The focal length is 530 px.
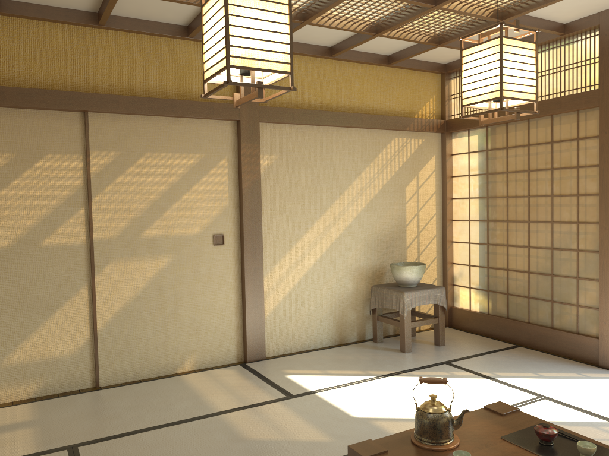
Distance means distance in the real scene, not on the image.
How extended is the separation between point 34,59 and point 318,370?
11.1 feet

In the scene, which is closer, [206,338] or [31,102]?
[31,102]

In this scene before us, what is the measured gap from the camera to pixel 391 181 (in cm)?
570

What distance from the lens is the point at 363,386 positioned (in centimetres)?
416

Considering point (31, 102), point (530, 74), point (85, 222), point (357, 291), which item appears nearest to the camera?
point (530, 74)

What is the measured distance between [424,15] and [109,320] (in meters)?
3.57

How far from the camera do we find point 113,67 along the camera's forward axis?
4.28 meters

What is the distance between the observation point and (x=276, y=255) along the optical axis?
5.06 m

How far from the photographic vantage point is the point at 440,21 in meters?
4.42

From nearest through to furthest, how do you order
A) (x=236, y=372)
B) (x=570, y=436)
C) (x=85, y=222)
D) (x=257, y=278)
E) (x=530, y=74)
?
(x=530, y=74), (x=570, y=436), (x=85, y=222), (x=236, y=372), (x=257, y=278)

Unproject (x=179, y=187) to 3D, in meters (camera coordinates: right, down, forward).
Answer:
(-1.09, -0.35, 4.58)

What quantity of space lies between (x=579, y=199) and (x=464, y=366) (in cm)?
180

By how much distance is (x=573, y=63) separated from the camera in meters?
4.70

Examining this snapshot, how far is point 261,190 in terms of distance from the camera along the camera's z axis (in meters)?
4.96

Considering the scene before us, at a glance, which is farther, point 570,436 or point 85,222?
point 85,222

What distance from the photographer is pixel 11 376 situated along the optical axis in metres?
4.02

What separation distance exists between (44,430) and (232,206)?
7.54 ft

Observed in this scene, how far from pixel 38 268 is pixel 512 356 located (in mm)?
4140

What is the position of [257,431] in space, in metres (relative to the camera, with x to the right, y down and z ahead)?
(-0.30, 1.30, 3.37)

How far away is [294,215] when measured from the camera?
202 inches

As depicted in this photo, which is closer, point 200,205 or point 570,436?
point 570,436

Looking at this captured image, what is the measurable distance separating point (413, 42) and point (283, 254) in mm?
2410

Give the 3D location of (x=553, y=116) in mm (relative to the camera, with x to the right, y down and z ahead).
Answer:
(2312, -1036, 4900)
